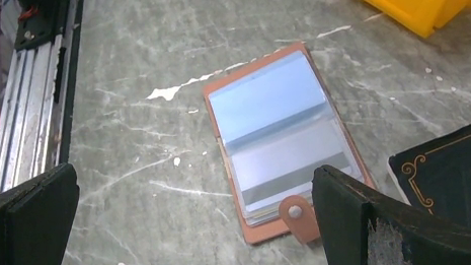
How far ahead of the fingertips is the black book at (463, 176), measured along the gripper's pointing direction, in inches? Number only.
2.2

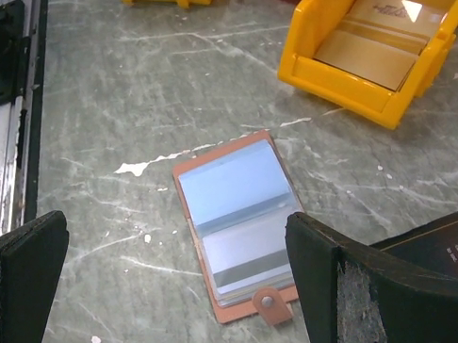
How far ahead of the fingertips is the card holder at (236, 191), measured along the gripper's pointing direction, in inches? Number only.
5.0

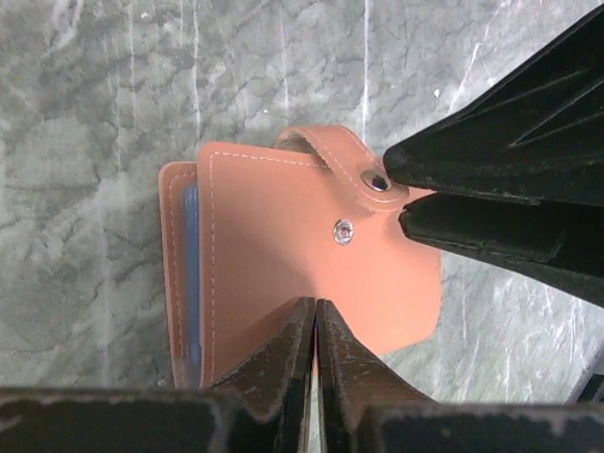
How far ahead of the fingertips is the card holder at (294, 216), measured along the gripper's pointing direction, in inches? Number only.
0.7

